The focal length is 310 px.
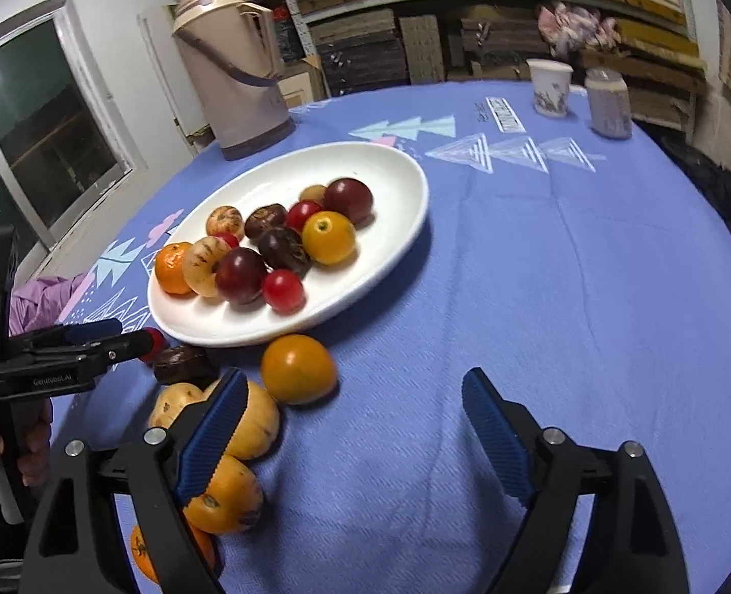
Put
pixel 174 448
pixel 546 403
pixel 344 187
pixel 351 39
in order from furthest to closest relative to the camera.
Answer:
pixel 351 39 → pixel 344 187 → pixel 546 403 → pixel 174 448

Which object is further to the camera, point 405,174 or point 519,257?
point 405,174

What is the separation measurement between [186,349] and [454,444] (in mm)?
162

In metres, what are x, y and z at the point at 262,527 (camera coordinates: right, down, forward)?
(-0.051, 0.118, 0.121)

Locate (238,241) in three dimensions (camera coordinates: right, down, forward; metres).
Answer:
(-0.121, -0.053, 0.279)

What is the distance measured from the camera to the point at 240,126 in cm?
46.9

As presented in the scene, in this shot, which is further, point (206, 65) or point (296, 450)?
point (206, 65)

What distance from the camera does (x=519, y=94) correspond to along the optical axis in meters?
0.439

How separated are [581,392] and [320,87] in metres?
1.530

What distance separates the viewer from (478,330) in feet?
0.564

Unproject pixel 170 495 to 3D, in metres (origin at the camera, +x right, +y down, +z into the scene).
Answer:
(-0.044, 0.046, 0.050)

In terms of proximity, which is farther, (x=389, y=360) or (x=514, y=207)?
(x=514, y=207)

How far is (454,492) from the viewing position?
118 millimetres

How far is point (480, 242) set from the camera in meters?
0.218

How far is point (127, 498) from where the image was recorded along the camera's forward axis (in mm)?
133

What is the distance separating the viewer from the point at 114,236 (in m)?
1.043

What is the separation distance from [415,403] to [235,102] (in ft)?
1.786

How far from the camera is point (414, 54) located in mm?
1060

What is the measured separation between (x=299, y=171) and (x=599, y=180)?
1.082ft

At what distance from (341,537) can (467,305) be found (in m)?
0.148

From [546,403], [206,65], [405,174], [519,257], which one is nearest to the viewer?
[546,403]

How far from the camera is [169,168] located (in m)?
1.251

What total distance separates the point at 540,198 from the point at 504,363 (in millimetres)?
167
